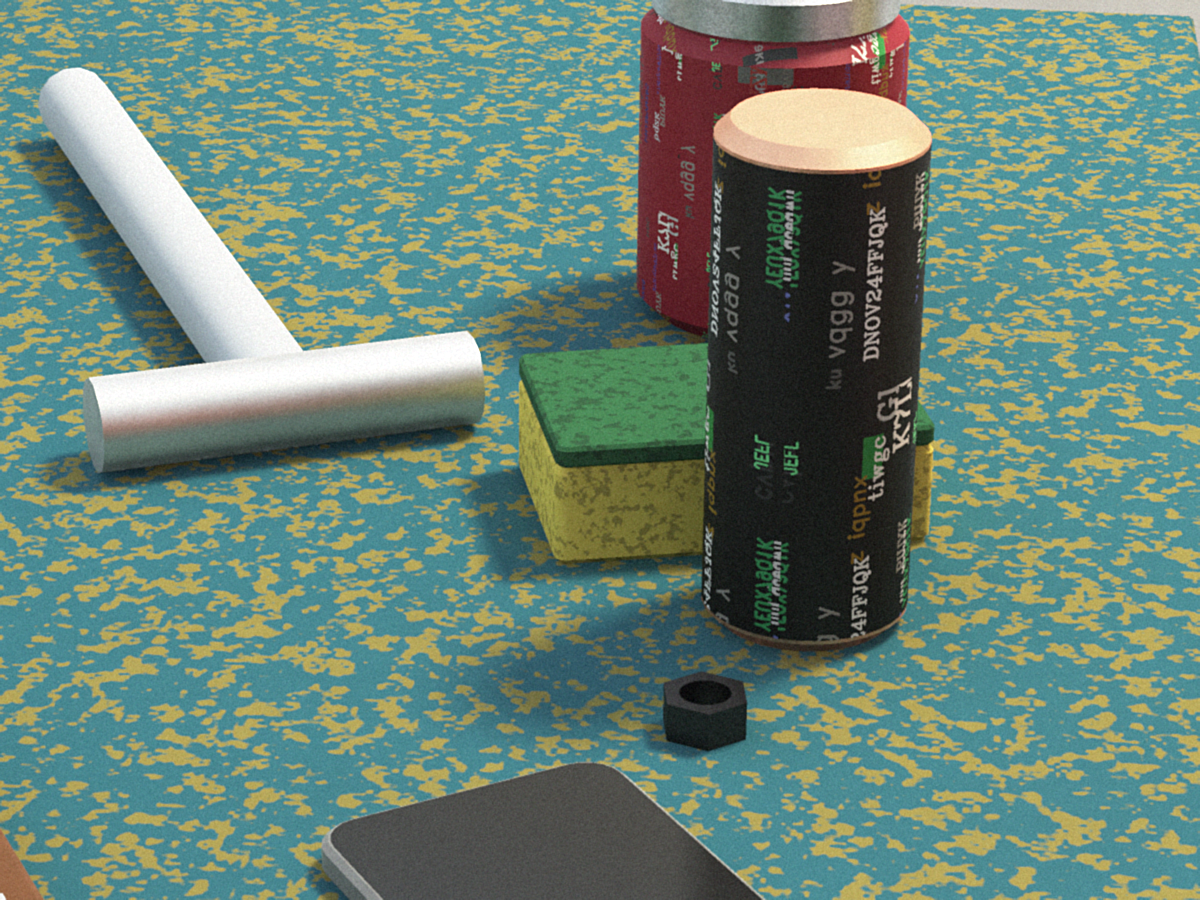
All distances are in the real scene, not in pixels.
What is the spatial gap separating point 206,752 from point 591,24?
0.59 metres

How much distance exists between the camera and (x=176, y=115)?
1.29 m

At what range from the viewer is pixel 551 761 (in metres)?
0.86

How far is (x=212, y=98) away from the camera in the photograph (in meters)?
1.30

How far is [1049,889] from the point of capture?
80.7 cm

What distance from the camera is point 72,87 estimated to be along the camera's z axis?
4.054 feet

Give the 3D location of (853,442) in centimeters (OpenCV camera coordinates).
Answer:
(6.2, -0.2, 88.5)

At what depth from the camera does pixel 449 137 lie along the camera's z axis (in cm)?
126.9

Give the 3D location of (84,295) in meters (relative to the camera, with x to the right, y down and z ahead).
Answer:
(-0.161, -0.048, 1.127)

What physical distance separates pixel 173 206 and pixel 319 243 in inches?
2.41

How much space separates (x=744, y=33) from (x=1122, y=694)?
25.9cm

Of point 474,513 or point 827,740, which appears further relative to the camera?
point 474,513

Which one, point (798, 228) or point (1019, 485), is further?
point (1019, 485)

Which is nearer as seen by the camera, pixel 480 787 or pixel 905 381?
pixel 480 787

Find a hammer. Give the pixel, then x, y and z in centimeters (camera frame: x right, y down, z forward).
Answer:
(232,327), at (-10.6, -3.5, 104.2)

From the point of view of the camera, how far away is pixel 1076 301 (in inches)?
44.60

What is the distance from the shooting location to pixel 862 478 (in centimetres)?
89.0

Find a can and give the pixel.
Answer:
[813,366]

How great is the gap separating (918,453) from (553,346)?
17.0 cm
